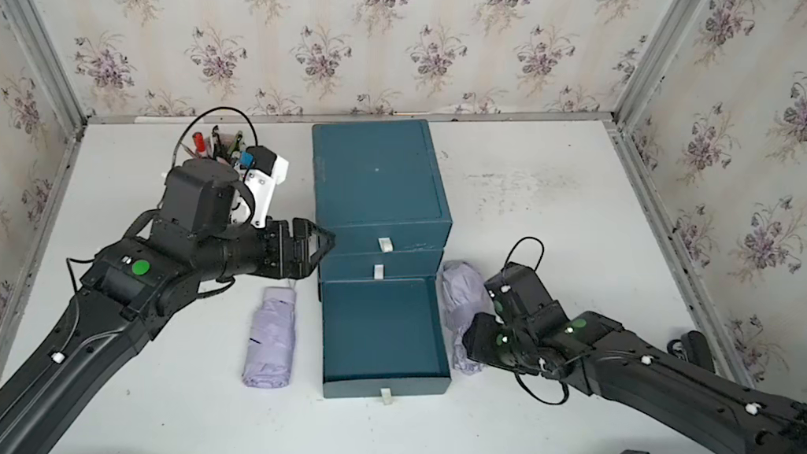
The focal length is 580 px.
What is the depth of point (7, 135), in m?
1.032
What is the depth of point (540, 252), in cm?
75.9
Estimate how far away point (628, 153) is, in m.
1.227
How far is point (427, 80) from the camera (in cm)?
121.2
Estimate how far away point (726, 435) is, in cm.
47.5
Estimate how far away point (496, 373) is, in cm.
88.4
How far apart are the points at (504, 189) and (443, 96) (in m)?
0.252
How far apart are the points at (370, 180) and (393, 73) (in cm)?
43.2
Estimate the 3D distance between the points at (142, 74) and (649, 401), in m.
1.019
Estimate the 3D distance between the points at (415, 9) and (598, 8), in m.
0.347
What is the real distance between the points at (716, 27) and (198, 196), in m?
0.968
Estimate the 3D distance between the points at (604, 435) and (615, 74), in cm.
72.2
